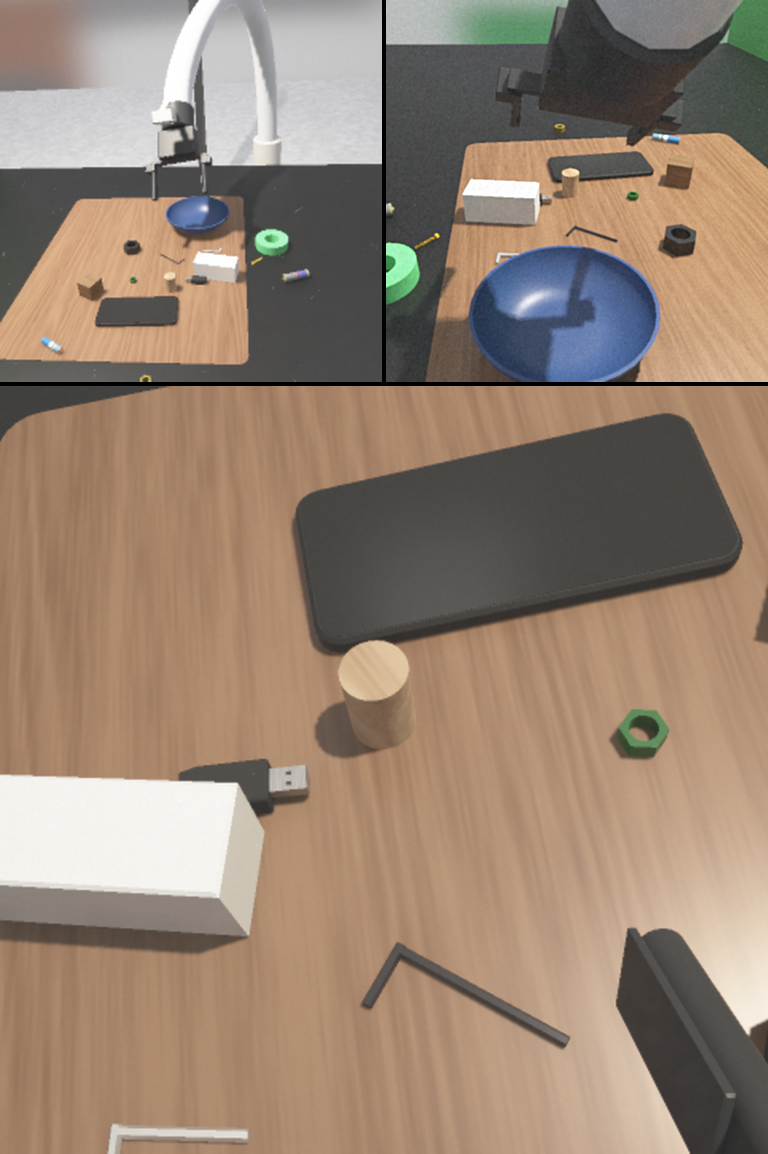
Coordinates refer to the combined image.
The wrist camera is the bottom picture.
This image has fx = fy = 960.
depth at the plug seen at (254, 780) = 0.30 m
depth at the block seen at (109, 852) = 0.26 m
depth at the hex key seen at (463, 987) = 0.27 m
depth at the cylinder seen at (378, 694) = 0.28 m
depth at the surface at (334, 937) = 0.28 m
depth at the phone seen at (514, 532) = 0.33 m
